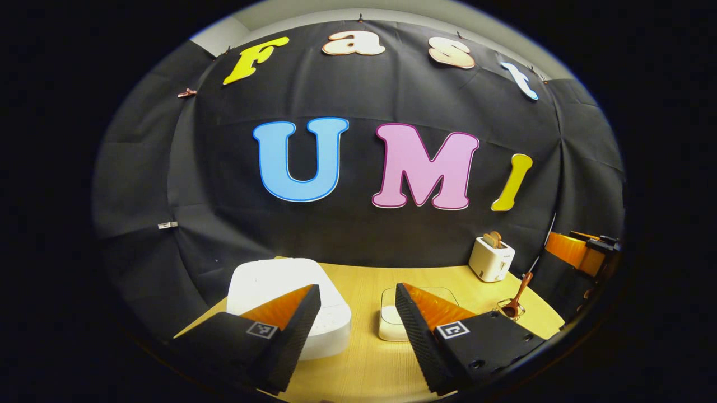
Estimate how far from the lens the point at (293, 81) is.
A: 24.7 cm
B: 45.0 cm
B

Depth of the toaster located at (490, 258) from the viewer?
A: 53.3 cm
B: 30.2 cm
A

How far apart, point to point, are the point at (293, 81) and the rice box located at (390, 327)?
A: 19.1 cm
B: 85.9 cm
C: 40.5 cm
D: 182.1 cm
B

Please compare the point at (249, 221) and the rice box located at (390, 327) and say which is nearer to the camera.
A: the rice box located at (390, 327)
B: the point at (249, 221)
A

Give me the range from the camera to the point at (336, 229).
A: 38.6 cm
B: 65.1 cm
B

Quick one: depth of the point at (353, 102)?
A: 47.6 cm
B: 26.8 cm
A

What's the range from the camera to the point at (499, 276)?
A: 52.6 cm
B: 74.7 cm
A

